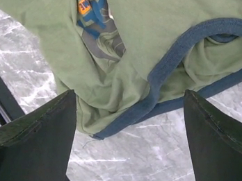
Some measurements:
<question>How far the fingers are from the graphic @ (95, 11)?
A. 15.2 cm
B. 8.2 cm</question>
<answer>A. 15.2 cm</answer>
